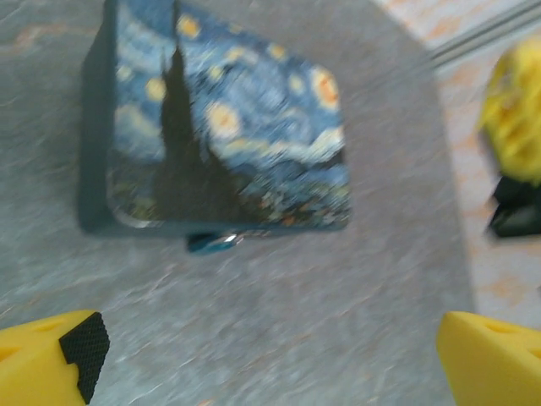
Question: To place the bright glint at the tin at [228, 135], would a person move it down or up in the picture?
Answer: up

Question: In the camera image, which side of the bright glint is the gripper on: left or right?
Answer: right

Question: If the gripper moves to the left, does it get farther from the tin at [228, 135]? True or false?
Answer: false

